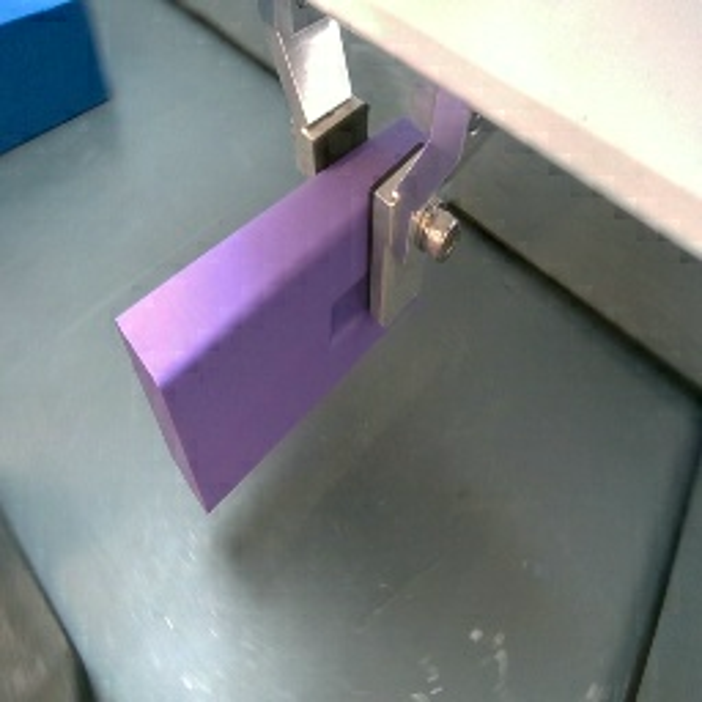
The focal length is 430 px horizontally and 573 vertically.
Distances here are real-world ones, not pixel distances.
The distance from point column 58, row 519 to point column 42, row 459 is 0.9 inches.
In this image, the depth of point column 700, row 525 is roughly 6.8 inches.
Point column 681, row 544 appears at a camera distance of 6.8 inches.
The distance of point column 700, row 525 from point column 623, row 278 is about 3.9 inches.
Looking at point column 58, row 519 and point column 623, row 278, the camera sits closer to point column 58, row 519.
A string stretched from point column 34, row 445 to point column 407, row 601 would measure 6.2 inches.
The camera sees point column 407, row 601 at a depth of 6.3 inches.
